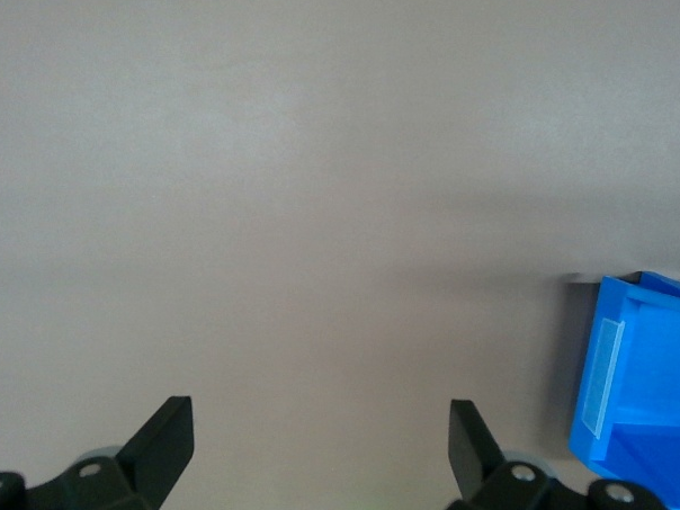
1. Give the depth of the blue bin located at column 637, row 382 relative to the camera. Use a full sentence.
The picture puts the blue bin located at column 637, row 382 at a depth of 57.5 centimeters.
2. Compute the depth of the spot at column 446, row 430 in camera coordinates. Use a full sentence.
The picture puts the spot at column 446, row 430 at a depth of 61.2 centimeters.
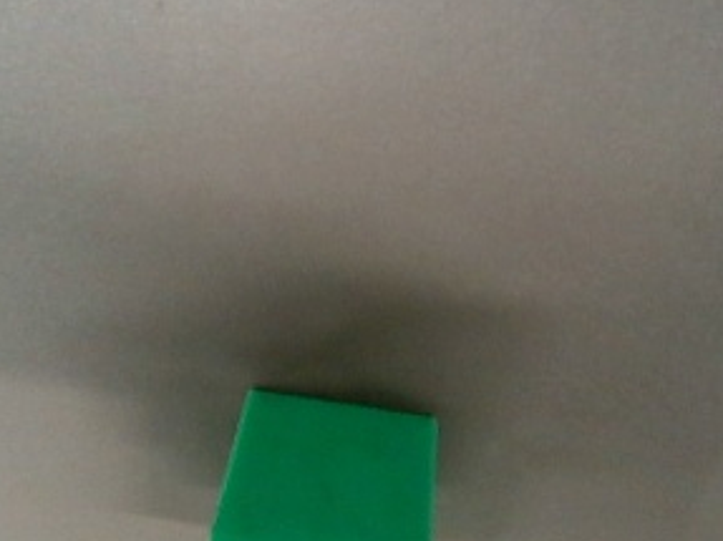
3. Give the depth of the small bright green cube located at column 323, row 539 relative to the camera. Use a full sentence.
The picture puts the small bright green cube located at column 323, row 539 at a depth of 15.3 centimeters.
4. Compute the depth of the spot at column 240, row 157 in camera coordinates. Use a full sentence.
The picture puts the spot at column 240, row 157 at a depth of 14.9 centimeters.
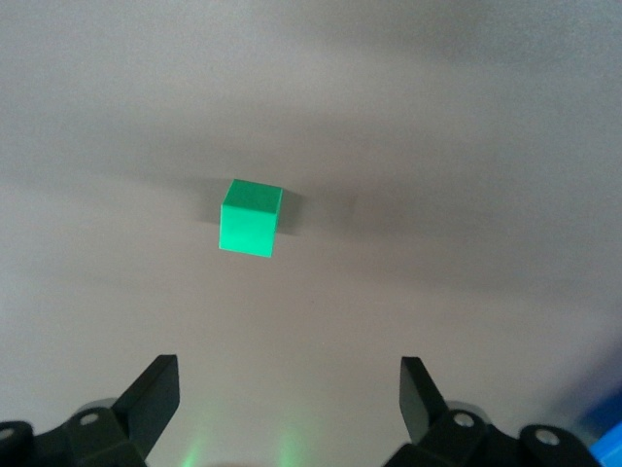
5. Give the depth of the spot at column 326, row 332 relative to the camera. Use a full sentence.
The picture puts the spot at column 326, row 332 at a depth of 34.4 centimeters.
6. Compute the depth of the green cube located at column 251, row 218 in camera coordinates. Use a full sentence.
The picture puts the green cube located at column 251, row 218 at a depth of 23.7 centimeters.
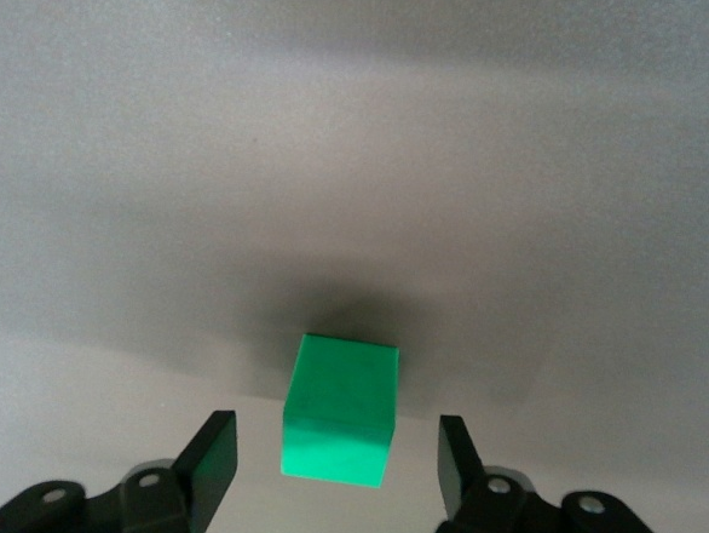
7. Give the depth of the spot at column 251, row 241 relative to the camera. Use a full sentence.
The picture puts the spot at column 251, row 241 at a depth of 14.8 centimeters.
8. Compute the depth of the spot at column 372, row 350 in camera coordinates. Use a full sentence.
The picture puts the spot at column 372, row 350 at a depth of 16.5 centimeters.
